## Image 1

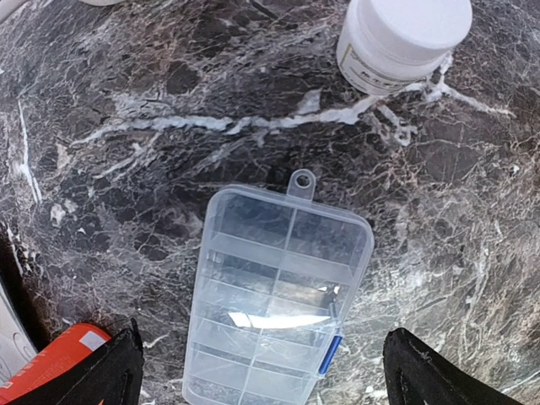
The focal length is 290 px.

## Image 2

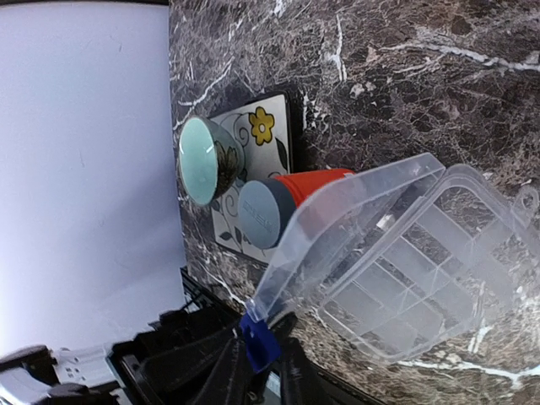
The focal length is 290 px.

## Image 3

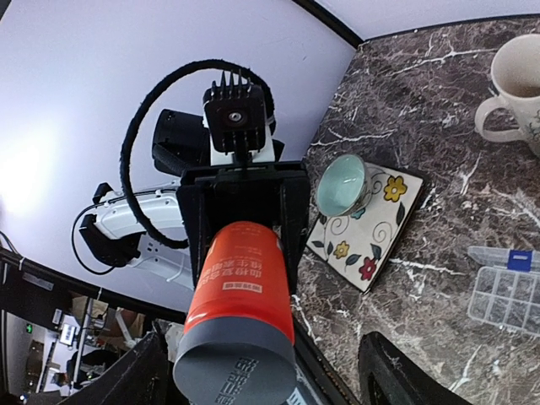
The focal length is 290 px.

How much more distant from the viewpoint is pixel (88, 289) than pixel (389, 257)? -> about 28.1 cm
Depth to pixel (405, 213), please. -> about 41.2 cm
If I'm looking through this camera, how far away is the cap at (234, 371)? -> about 9.9 cm
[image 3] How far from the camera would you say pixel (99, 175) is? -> about 65.9 cm
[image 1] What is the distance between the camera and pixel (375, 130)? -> about 11.4 cm
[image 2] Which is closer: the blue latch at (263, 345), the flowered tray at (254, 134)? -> the blue latch
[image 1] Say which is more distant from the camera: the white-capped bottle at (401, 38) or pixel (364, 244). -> pixel (364, 244)
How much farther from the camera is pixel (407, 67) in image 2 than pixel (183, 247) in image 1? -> 5.9 cm
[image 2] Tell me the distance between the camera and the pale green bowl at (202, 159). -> about 40.2 cm
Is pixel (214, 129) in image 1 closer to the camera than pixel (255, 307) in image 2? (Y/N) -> N
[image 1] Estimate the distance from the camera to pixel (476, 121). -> about 10.5 cm
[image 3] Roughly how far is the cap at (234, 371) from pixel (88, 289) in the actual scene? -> about 80.5 cm
